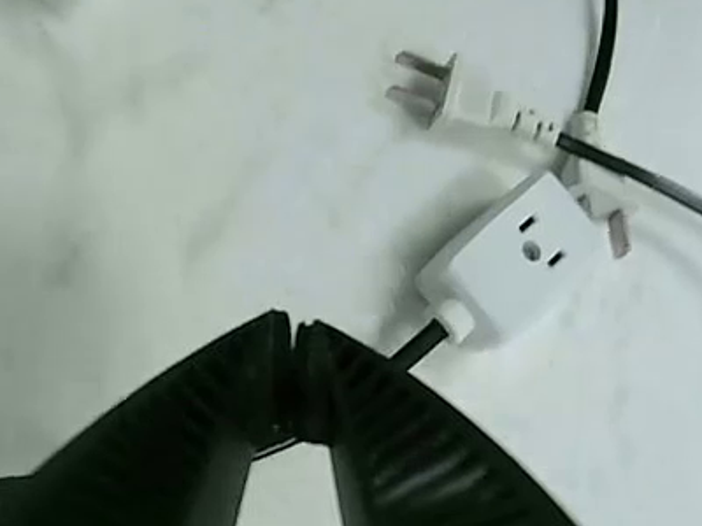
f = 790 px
Of the spot at pixel (x=65, y=416) and the loose plug at (x=455, y=100), the one farther from the camera is the loose plug at (x=455, y=100).
The spot at pixel (x=158, y=95) lies at roughly 20.7 cm from the camera.
By my estimate, the spot at pixel (x=118, y=263) is 18.9 cm from the camera.
distance from the loose plug at (x=455, y=100) to the spot at pixel (x=207, y=230) is roughly 8.2 cm
The spot at pixel (x=165, y=291) appears at a camera distance of 19.2 cm.
The camera depth at the spot at pixel (x=565, y=442) is 22.6 cm.
Along the camera's viewing axis, the spot at pixel (x=207, y=230) is 20.1 cm out.
Measured from the camera, the spot at pixel (x=397, y=272) is 22.0 cm away.
